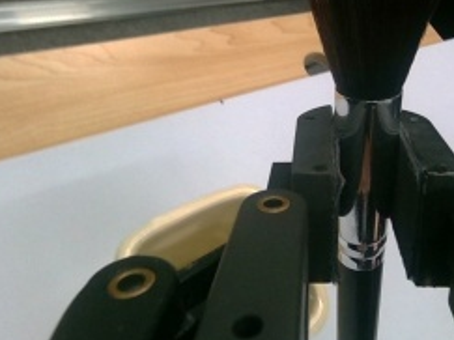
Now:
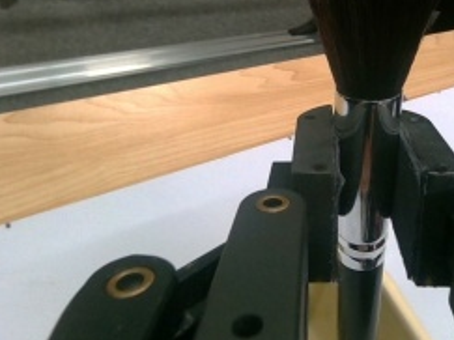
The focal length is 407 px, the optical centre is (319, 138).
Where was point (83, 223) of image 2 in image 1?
[11, 180]
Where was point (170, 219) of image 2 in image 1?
[101, 177]
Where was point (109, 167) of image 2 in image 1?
[37, 126]
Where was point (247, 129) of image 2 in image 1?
[180, 92]
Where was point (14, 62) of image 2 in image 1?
out of view
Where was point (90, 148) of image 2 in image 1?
[17, 107]
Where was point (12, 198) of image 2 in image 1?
out of view
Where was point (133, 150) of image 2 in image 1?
[63, 109]
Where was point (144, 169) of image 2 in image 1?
[75, 128]
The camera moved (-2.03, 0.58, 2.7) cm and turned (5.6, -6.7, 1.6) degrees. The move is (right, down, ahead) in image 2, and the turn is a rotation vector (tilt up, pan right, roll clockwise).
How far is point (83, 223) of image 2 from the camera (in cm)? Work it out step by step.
Same point in image 1: (11, 180)
Lens distortion: small
Without the rotation = (11, 180) rotated by (-5.6, 6.7, -1.6) degrees = (78, 223)
Disparity in x = 78 − 83 = -5 px, too small to triangulate
Depth by eye ≈ 25.6 cm
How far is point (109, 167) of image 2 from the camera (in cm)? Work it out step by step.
Same point in image 1: (37, 126)
Lens distortion: small
Without the rotation = (37, 126) rotated by (-5.6, 6.7, -1.6) degrees = (102, 172)
Disparity in x = 102 − 109 = -7 px, too small to triangulate
Depth by eye ≈ 30.4 cm
